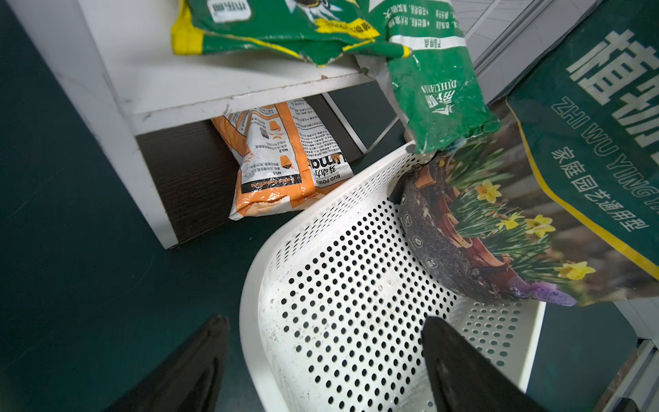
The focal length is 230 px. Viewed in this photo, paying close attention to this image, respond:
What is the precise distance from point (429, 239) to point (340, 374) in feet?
0.578

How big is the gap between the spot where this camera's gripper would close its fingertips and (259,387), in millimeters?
84

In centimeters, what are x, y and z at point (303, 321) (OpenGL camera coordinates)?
(-2.3, -11.9, -24.1)

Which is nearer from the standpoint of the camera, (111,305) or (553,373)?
(111,305)

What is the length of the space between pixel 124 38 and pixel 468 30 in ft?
2.518

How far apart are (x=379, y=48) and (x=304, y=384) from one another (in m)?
0.261

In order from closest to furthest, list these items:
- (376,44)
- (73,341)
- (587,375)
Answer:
1. (376,44)
2. (73,341)
3. (587,375)

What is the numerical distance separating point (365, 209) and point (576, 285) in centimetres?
21.6

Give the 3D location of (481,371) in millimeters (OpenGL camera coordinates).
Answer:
(44, -45, -65)

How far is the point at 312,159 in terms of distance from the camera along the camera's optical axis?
257 millimetres

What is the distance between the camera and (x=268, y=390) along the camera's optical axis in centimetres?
14.1

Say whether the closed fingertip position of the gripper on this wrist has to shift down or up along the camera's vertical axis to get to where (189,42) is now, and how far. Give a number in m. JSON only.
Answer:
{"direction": "up", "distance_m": 0.097}

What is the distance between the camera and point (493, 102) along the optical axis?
244 mm

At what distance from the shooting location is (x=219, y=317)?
92mm

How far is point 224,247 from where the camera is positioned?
24.5cm

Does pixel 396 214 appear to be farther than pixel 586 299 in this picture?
Yes

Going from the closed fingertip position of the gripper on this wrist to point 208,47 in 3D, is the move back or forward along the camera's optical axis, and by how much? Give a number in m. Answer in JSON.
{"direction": "back", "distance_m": 0.020}

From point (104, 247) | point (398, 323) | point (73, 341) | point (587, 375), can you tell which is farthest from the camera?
point (587, 375)

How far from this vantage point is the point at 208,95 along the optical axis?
4.30 inches

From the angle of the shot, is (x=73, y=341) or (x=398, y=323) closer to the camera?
(x=73, y=341)

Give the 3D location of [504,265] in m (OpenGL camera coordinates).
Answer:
(0.190, -0.066, -0.246)

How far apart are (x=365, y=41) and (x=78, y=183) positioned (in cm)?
28.2

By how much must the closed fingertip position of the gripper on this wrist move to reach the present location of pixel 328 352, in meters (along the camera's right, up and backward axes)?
(0.003, -0.097, -0.143)

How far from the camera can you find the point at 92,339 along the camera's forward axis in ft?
0.598

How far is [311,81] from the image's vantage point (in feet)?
0.467

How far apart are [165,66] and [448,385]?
16.8 centimetres

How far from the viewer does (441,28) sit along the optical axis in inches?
6.75
